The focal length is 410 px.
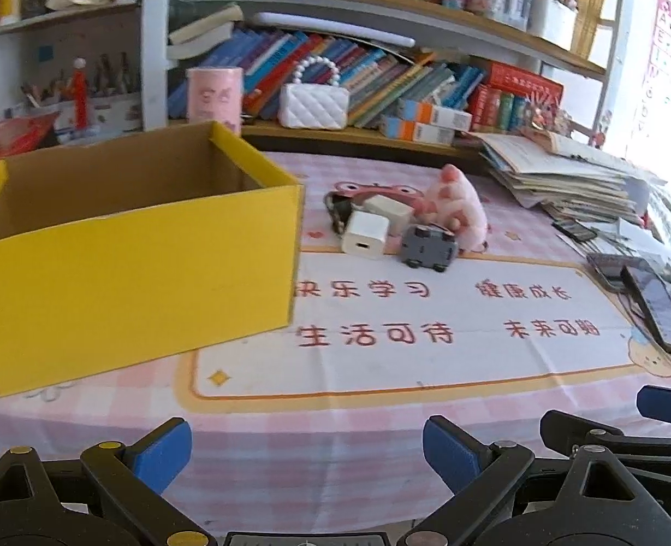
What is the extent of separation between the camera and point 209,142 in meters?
0.42

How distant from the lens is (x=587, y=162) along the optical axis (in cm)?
64.5

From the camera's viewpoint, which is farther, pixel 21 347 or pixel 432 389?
pixel 432 389

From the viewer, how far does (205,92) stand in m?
0.56

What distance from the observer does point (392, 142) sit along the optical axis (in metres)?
0.78

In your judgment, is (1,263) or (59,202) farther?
(59,202)

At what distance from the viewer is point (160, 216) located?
22.0 centimetres

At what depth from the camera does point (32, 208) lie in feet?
1.12

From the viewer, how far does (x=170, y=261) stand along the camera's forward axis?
24.0 centimetres

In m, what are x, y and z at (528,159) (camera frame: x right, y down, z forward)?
(0.337, -0.205, 0.640)

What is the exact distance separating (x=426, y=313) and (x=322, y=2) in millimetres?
670

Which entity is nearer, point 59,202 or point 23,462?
point 23,462

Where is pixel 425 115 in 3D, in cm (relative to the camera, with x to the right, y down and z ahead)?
(18.5, -32.5, 77.9)

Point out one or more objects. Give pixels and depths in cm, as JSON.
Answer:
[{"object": "open yellow cardboard box", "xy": [127, 275], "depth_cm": 22.8}, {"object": "charger", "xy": [364, 234], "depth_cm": 43.0}]

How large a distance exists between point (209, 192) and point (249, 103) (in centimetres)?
39.9

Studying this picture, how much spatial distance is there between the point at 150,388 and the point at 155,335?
3.7 cm

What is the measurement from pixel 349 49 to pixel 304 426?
2.430ft

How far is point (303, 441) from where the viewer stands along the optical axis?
247mm
